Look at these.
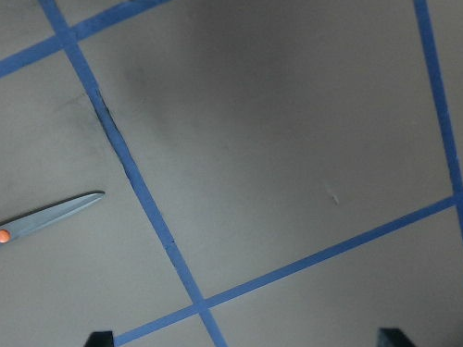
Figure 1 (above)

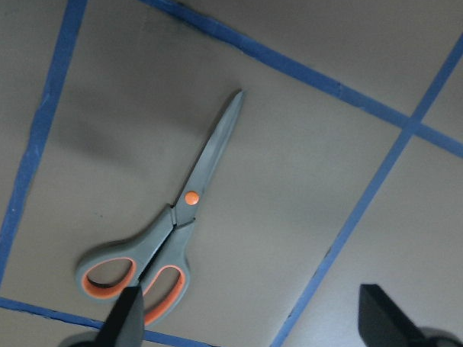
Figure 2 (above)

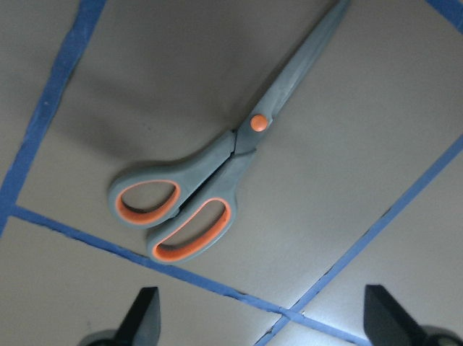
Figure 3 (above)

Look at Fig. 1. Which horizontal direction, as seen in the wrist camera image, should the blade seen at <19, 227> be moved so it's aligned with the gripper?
Right
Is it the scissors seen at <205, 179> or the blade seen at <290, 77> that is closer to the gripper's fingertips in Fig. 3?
The scissors
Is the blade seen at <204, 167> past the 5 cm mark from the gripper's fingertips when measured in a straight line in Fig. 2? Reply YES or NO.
YES
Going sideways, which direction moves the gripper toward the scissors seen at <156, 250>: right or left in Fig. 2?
Left
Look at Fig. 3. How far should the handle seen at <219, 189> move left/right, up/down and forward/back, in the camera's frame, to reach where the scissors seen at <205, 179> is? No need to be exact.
Left 1 cm, up 1 cm, back 0 cm
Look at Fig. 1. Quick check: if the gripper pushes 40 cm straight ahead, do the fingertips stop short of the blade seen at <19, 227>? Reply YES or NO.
NO
